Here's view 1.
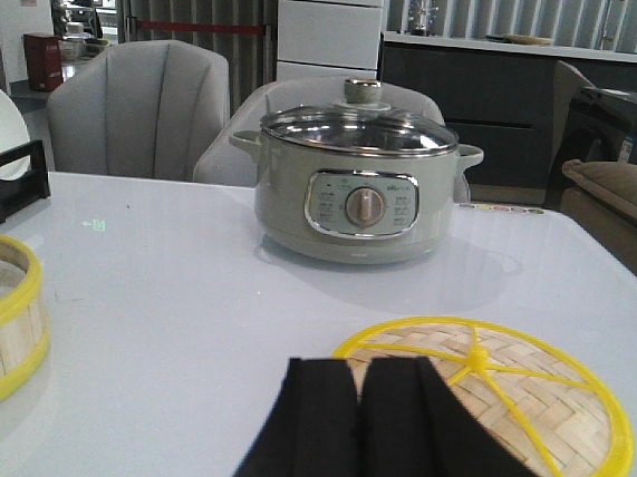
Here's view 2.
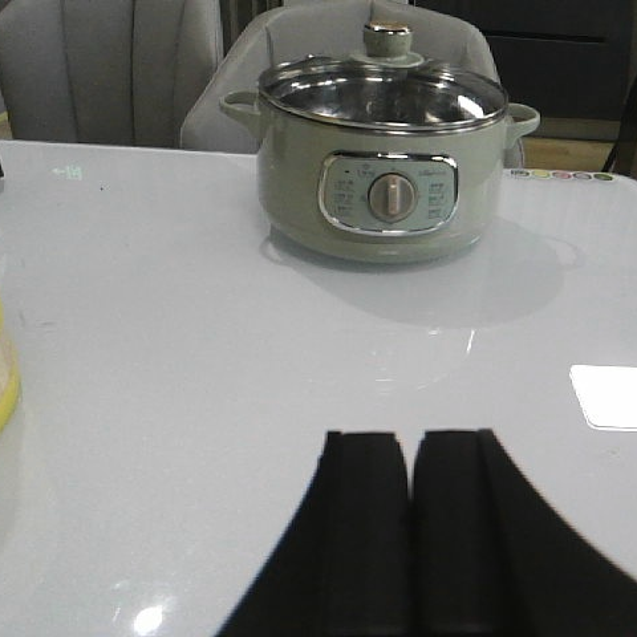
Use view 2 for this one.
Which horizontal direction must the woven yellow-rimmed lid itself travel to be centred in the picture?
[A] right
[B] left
A
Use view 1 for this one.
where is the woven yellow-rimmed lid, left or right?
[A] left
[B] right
B
